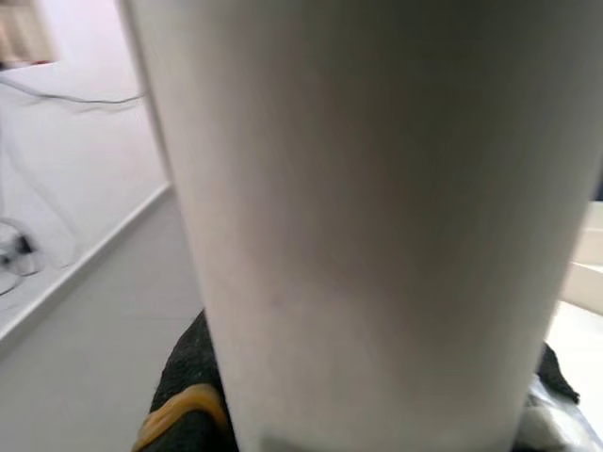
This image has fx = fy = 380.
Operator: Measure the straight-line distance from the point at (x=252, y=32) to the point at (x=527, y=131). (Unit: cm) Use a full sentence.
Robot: The direct distance between the point at (x=252, y=32) and the point at (x=527, y=131) works out to 3.6 centimetres.
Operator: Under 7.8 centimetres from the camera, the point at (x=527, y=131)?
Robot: Yes
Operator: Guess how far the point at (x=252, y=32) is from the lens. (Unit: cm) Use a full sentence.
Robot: Measured from the camera, the point at (x=252, y=32) is 4.6 centimetres away.
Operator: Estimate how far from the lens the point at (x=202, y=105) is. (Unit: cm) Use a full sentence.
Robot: The point at (x=202, y=105) lies at roughly 4.9 centimetres from the camera.
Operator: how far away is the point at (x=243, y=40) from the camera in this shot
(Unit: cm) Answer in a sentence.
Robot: The distance from the camera to the point at (x=243, y=40) comes out to 4.6 centimetres.
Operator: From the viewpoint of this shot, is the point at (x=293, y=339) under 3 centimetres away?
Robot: No
